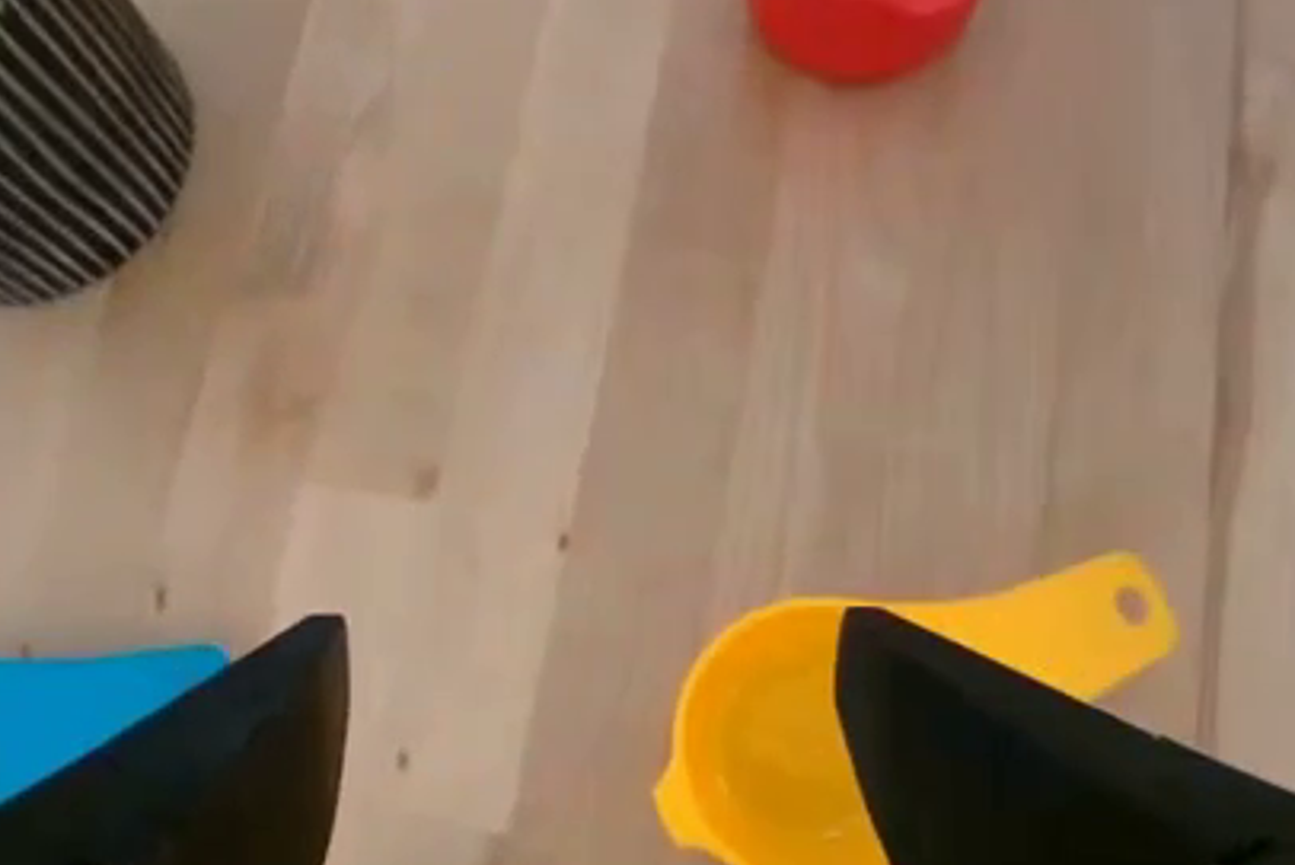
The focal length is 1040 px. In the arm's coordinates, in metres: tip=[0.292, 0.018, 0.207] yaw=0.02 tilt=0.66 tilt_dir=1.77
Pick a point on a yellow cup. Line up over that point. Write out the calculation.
Yellow cup: at (792, 754)
Spot straight below the gripper: (648, 746)
Error right in the image: about 0.039 m
Error up in the image: about -0.004 m
Image right, in the arm's axes = (cos(yaw), sin(yaw)) = (cos(0.02), sin(0.02)) = (1.000, 0.020)
Image up, in the arm's axes = (-sin(yaw), cos(yaw)) = (-0.020, 1.000)
Move = error right * image right + error up * image up = 0.039 * (1.000, 0.020) + (-0.004) * (-0.020, 1.000) = (0.039, -0.003) m
New position = tip + move = (0.292, 0.018) + (0.039, -0.003) = (0.331, 0.015) m
Length of the move = sqrt(0.039^2 + (-0.003)^2) = 0.039 m
Lined up already (within 0.02 m)? 0.039 >= 0.02, so no
